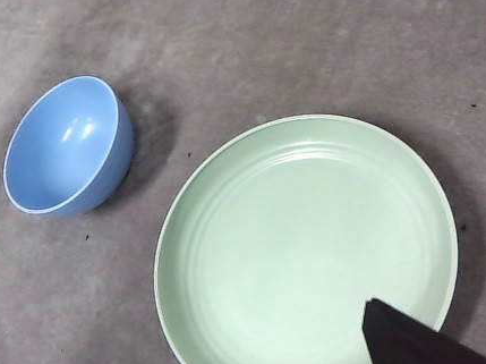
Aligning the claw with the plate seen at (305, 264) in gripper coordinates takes 86 millimeters right and 95 millimeters down.
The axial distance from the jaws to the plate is 196 millimeters.
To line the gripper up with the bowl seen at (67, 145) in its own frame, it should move 108 millimeters left and 68 millimeters down.
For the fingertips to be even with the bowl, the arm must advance 389 millimeters.
